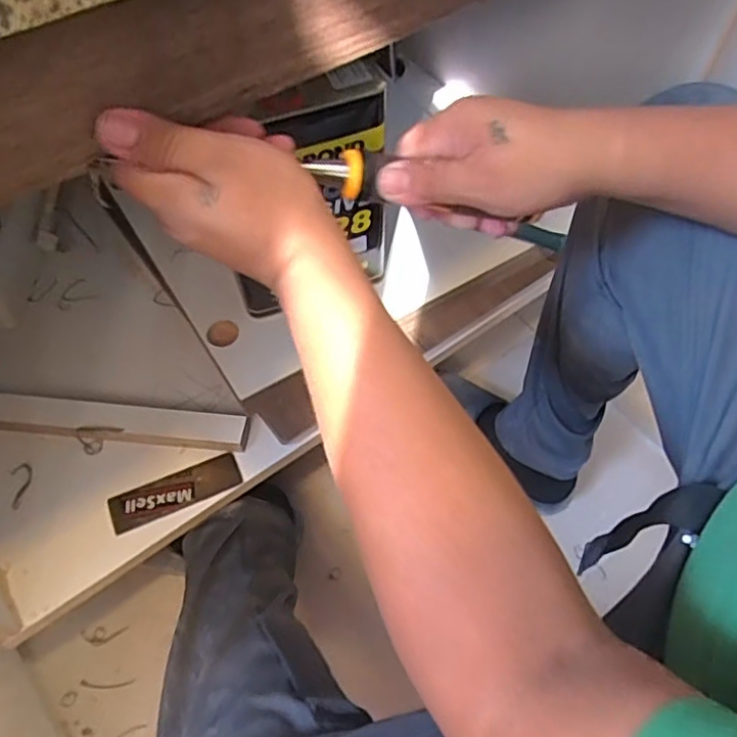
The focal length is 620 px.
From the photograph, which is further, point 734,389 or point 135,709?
point 135,709

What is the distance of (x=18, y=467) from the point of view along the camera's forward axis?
2.147 ft

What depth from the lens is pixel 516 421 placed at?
682 mm

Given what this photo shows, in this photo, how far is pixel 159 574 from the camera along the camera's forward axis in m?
0.73

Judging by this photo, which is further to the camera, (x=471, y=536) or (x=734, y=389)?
(x=734, y=389)

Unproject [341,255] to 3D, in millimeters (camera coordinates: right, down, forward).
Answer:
(-13, -57, 323)

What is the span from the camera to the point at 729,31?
620mm

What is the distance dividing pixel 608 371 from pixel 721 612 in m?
0.32

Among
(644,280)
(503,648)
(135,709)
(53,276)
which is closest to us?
(503,648)

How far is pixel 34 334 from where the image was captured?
75.5 cm

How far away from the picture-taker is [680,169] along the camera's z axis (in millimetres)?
339

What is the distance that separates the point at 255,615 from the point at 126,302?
0.45 metres

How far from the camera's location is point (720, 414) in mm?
406

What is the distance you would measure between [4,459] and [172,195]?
1.579 ft

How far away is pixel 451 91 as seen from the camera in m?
0.96

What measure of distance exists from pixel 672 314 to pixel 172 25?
1.162 ft

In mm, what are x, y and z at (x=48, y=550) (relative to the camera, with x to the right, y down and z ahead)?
(-313, 181, 614)

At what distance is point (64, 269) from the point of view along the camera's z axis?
79.7 centimetres

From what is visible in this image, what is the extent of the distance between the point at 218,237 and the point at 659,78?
2.104ft

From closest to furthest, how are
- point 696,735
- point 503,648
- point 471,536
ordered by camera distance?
1. point 696,735
2. point 503,648
3. point 471,536

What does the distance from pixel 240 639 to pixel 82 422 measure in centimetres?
31.0

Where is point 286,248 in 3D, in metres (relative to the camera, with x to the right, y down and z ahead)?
(-0.040, -0.059, 0.319)
